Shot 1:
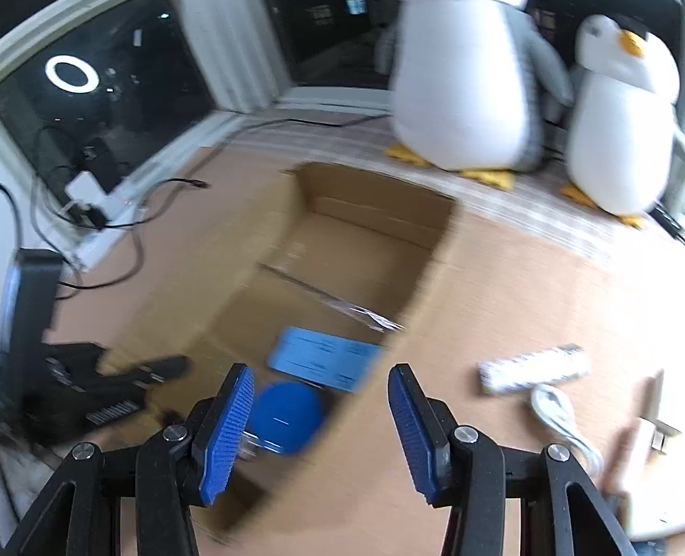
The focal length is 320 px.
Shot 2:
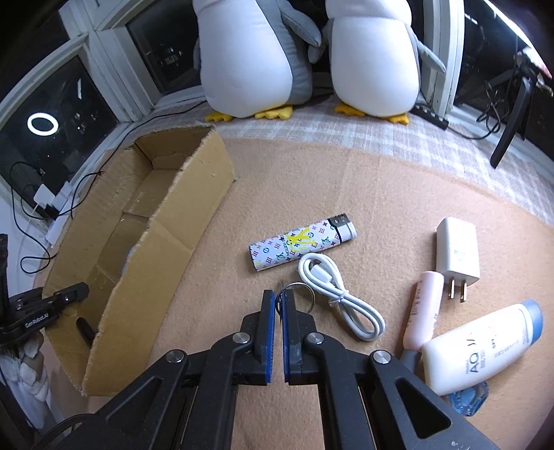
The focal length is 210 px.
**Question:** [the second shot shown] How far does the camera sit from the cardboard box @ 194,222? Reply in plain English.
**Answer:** I'd estimate 17.0 cm.

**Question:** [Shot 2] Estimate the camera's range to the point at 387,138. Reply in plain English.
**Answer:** 21.4 cm, roughly.

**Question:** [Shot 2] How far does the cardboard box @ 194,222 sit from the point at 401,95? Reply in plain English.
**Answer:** That's roughly 27.6 cm.

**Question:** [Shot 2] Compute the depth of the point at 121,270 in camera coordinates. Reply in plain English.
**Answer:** Maybe 19.0 cm.

